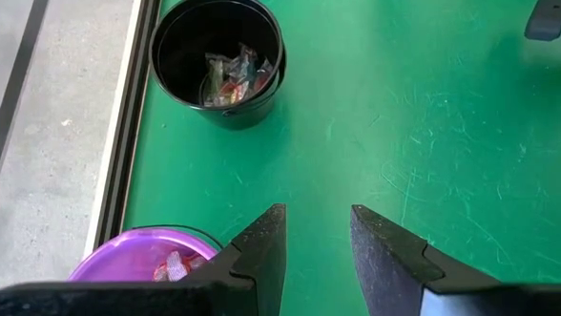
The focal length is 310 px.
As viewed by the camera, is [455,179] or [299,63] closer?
[455,179]

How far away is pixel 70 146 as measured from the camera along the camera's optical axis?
4.445 ft

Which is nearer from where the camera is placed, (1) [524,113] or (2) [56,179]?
(1) [524,113]

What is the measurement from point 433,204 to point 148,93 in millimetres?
427

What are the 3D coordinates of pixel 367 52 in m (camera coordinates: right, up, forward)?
(0.128, 0.153, 0.449)

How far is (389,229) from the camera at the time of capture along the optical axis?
0.270ft

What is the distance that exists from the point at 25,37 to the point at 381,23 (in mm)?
1769

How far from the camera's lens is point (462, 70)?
431 mm

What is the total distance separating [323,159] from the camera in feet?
1.365

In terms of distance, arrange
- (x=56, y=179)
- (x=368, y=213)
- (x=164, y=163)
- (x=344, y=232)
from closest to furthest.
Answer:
(x=368, y=213) → (x=344, y=232) → (x=164, y=163) → (x=56, y=179)

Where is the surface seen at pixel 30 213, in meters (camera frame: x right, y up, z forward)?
(-1.034, -0.229, 1.301)

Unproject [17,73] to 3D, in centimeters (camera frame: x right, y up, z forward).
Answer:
(-121.7, 39.3, 147.4)

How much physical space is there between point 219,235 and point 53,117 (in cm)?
138.5

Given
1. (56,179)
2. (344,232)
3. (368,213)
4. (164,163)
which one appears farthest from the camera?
(56,179)

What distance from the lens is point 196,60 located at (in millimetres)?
426

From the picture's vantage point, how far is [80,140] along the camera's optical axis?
1356 mm

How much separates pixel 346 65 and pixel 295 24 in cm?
10.3

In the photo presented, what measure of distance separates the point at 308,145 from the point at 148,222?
238 mm

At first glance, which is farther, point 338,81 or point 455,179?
point 338,81

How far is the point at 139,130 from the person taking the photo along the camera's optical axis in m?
0.447

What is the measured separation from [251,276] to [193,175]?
0.383 m

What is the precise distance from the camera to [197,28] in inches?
15.40

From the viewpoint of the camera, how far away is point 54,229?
1273mm
